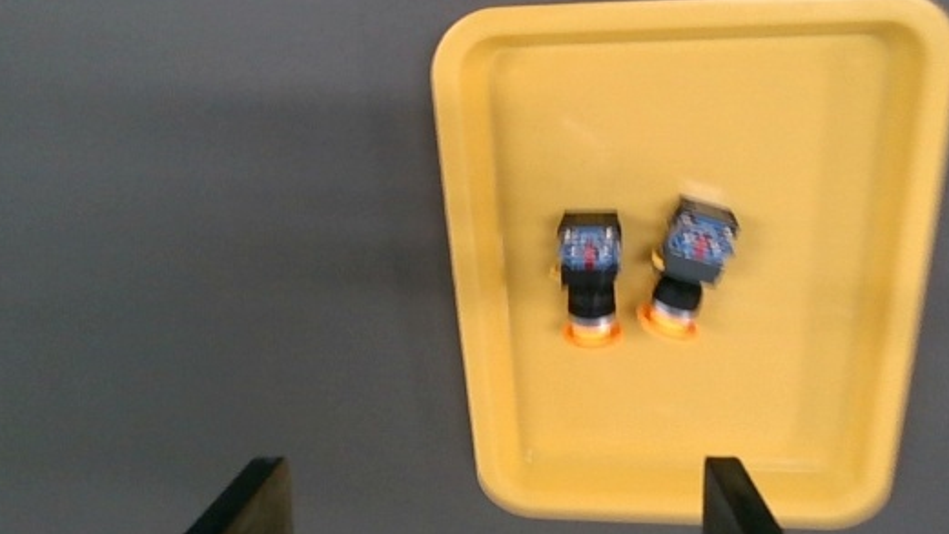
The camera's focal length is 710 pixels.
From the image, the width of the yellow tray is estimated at 269 mm.
